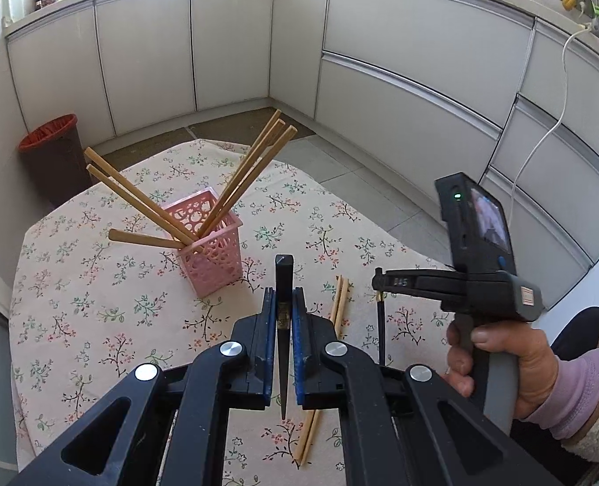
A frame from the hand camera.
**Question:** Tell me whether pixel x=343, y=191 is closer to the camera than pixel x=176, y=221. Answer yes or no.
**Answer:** no

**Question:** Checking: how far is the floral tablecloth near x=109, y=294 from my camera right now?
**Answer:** approximately 12 inches

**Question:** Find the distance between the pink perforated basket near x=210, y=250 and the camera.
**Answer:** approximately 11 inches

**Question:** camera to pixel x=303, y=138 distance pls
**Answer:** approximately 46 inches

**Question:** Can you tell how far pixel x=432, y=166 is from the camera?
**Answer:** approximately 29 inches

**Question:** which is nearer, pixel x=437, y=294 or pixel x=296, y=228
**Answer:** pixel x=437, y=294

